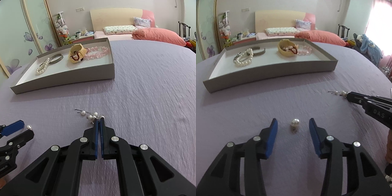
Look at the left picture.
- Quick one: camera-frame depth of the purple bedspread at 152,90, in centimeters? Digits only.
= 15.0
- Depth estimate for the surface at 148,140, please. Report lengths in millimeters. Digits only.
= 100
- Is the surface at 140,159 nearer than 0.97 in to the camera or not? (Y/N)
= N
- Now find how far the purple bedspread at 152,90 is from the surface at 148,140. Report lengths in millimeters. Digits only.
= 92
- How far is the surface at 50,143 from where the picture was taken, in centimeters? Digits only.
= 11.9
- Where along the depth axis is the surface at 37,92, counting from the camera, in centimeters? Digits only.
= 20.7
